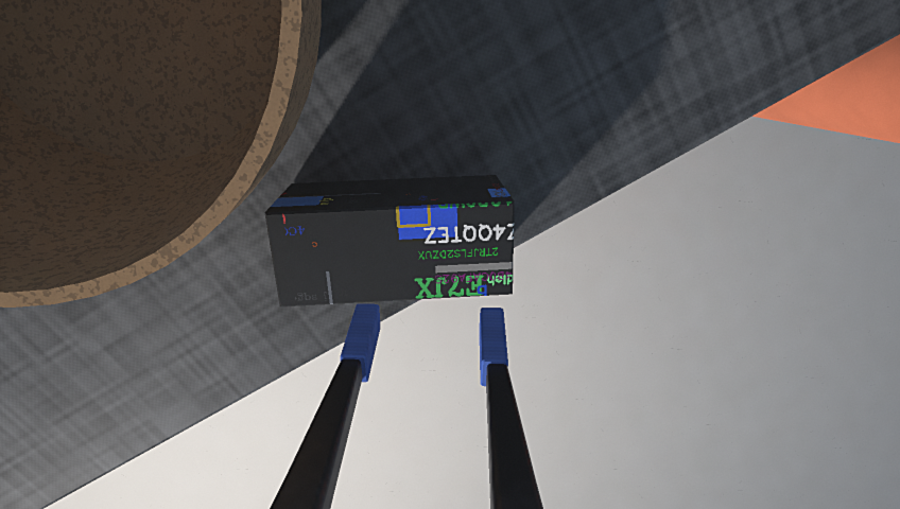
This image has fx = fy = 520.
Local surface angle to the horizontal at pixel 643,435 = 0 degrees
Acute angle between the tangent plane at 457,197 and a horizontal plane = 90 degrees
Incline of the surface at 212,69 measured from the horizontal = 0 degrees
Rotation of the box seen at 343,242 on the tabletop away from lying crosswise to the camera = 2 degrees
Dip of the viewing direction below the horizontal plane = 69 degrees
